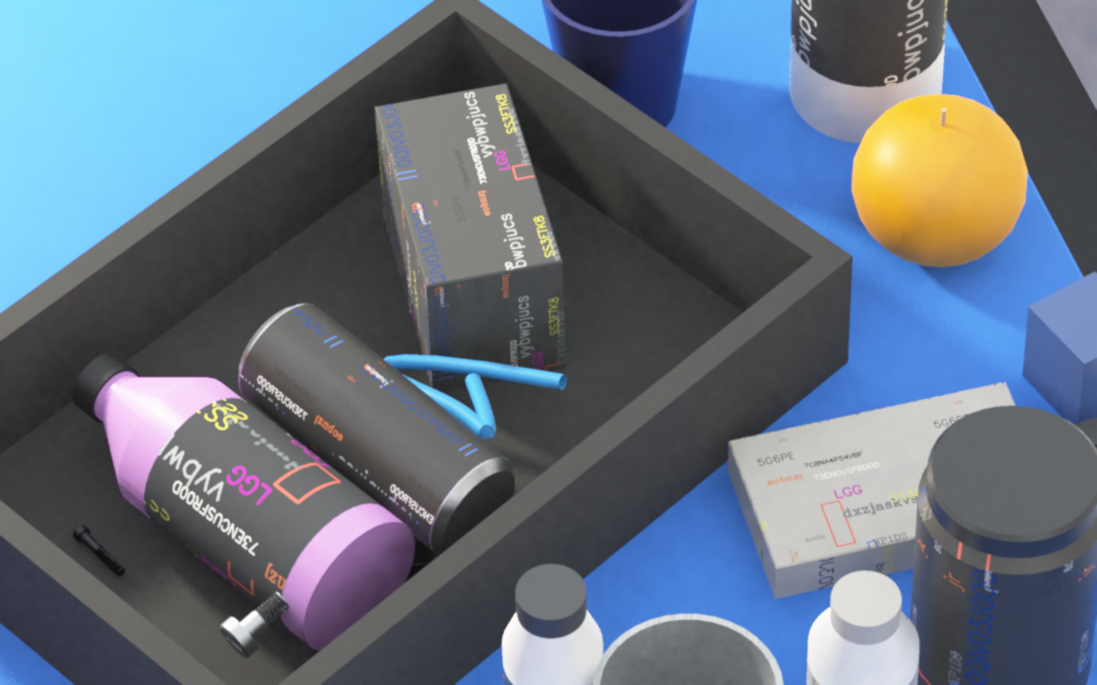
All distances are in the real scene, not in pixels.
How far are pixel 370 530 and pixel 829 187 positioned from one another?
1.145 ft

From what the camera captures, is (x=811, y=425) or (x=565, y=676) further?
(x=811, y=425)

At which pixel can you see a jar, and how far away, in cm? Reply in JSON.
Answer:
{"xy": [1006, 551], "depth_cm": 193.0}

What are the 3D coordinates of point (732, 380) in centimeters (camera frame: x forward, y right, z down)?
(209.1, 8.4, 1.7)

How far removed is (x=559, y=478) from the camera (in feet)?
6.660

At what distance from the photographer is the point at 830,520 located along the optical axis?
207.7cm

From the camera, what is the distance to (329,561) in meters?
2.010

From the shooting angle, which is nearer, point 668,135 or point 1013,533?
point 1013,533

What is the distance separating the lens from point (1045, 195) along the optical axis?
3.070m

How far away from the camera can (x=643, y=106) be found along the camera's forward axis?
224.3 cm

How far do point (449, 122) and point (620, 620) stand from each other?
26.2 centimetres

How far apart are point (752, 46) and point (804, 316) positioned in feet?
0.794

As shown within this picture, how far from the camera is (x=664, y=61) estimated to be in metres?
2.221

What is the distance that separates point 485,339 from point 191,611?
19.1 cm

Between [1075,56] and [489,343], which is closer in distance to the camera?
[489,343]

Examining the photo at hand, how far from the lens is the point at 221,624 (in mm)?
2012

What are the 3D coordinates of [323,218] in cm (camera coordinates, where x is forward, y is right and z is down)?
(223.3, -11.0, -6.0)

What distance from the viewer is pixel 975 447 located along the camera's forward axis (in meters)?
1.956
